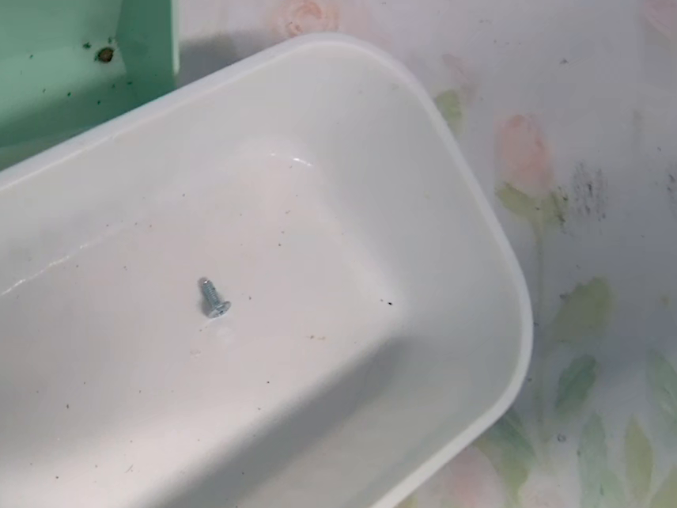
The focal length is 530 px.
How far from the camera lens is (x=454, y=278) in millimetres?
266

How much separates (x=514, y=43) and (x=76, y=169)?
0.31 m

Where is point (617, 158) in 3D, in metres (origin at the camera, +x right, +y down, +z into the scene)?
(0.170, -0.051, 0.432)

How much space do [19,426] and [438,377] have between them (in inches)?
7.61

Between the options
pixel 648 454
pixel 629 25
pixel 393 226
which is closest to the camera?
pixel 393 226

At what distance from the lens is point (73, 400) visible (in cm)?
20.4

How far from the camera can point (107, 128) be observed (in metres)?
0.18

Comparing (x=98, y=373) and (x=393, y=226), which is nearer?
(x=98, y=373)

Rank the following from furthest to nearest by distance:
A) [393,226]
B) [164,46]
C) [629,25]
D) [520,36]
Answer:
[629,25]
[520,36]
[393,226]
[164,46]

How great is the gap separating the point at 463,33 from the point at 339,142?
156 millimetres

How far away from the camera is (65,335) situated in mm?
209

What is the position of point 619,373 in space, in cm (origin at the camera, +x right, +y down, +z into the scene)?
(16.3, 7.3, 38.2)

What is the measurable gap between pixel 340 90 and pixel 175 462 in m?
0.17

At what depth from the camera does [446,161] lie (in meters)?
0.25

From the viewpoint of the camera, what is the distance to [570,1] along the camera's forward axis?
44.8 centimetres

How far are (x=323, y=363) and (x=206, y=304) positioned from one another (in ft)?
0.22

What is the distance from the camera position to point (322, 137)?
0.27m

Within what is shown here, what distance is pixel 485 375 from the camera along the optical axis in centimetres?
25.4

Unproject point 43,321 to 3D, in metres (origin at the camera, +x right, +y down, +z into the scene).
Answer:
(-0.125, 0.025, 0.205)

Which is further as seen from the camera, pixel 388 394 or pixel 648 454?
pixel 648 454

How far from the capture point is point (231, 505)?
228 mm

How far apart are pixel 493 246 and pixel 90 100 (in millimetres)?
188

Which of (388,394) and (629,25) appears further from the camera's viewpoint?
(629,25)
